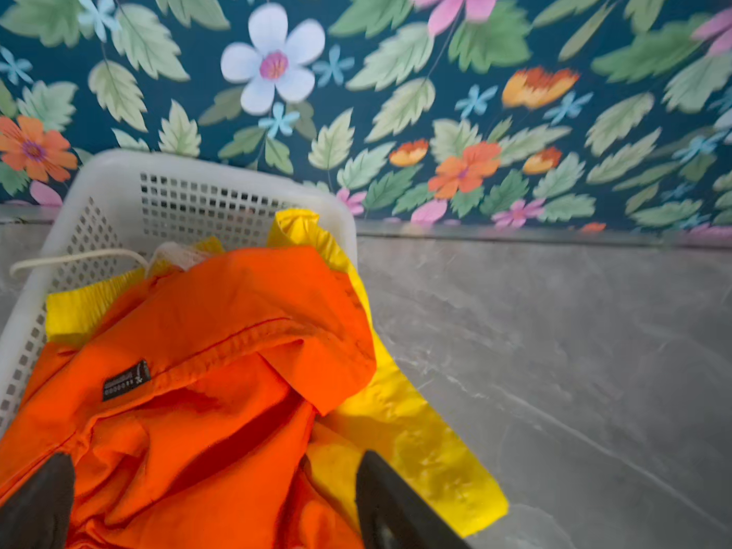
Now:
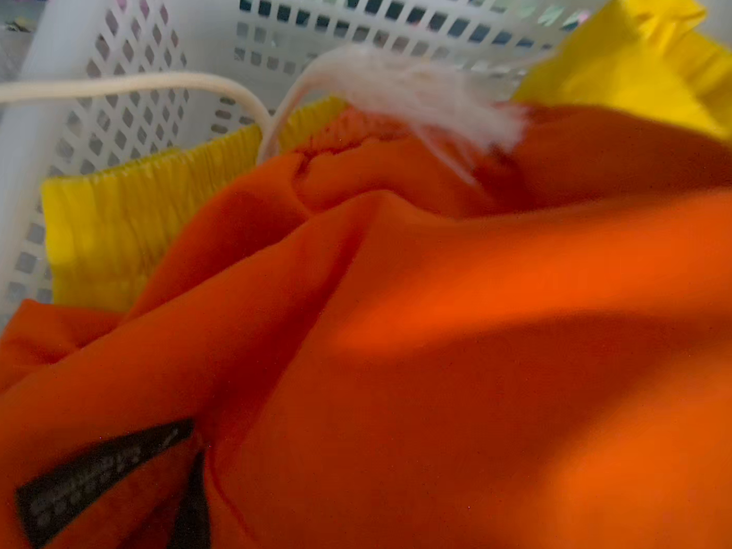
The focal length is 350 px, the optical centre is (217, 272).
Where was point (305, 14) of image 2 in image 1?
[173, 215]
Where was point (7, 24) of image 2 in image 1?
[14, 219]
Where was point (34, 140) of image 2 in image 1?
[44, 280]
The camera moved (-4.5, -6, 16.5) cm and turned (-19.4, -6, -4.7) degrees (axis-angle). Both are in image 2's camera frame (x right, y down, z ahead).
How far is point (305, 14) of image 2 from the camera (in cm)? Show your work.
Match in image 1: (173, 215)
Lens distortion: small, but non-square pixels can throw off triangulation
Depth by eye ≈ 18.0 cm
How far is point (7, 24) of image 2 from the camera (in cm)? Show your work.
Match in image 1: (14, 219)
Lens distortion: small, but non-square pixels can throw off triangulation
Depth by eye ≈ 27.4 cm
